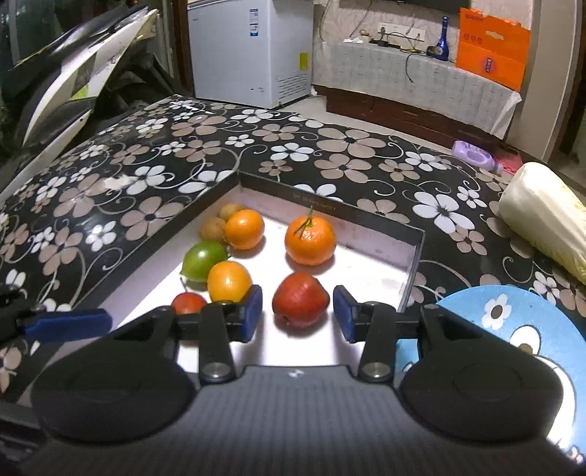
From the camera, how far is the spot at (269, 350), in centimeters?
16.1 cm.
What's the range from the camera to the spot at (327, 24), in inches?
66.2 in.
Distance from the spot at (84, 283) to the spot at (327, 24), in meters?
2.237 m.
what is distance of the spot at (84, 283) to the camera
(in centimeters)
19.3 cm.
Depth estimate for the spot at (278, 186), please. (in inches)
9.1 in.
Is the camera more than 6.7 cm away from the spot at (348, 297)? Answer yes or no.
Yes.
